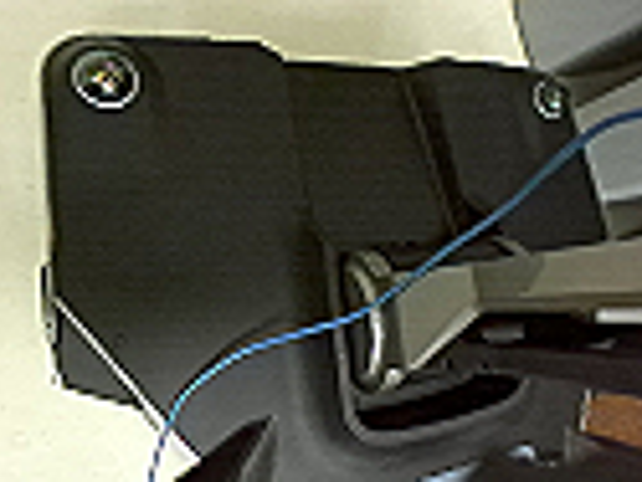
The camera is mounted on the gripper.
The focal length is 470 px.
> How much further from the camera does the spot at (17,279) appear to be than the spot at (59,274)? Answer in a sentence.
How much farther the spot at (17,279) is than the spot at (59,274) from the camera: 245 mm.
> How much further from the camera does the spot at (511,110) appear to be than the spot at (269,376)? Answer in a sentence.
How much farther the spot at (511,110) is than the spot at (269,376) from the camera: 185 mm.
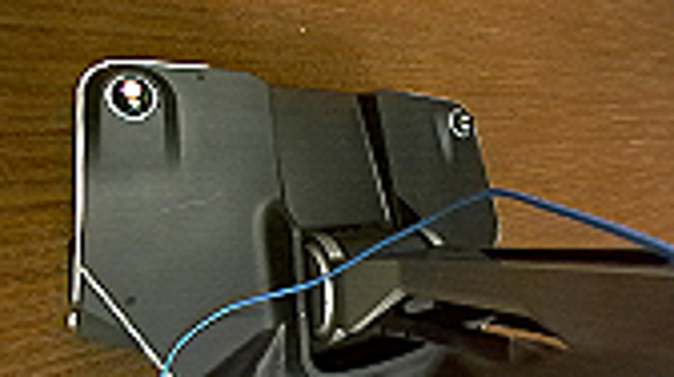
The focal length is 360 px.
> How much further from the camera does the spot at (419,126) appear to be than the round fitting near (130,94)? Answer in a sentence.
How much farther the spot at (419,126) is than the round fitting near (130,94) from the camera: 221 mm.
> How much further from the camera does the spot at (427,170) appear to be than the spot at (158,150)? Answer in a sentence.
How much farther the spot at (427,170) is than the spot at (158,150) from the camera: 192 mm.
